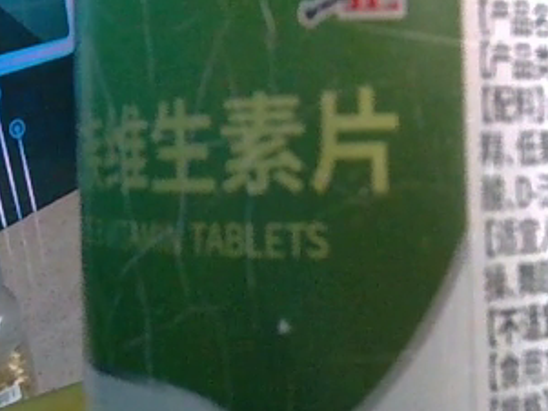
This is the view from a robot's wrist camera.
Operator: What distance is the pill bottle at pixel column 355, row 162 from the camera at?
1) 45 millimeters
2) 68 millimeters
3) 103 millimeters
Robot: 1)
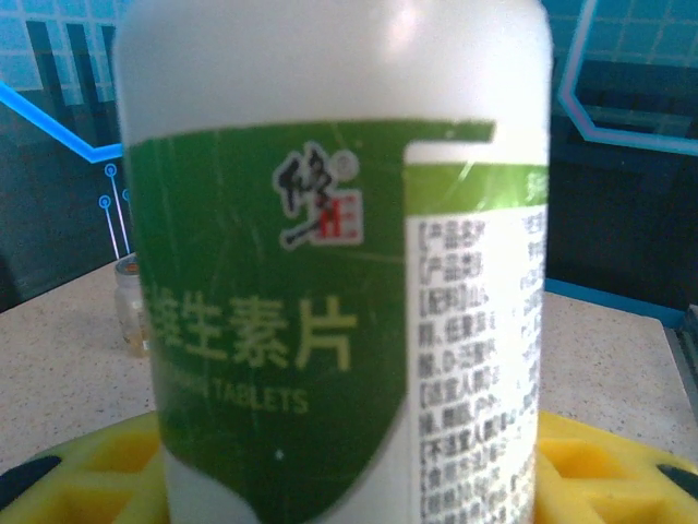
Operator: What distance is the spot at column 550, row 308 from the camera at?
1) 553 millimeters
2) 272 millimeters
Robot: 1)
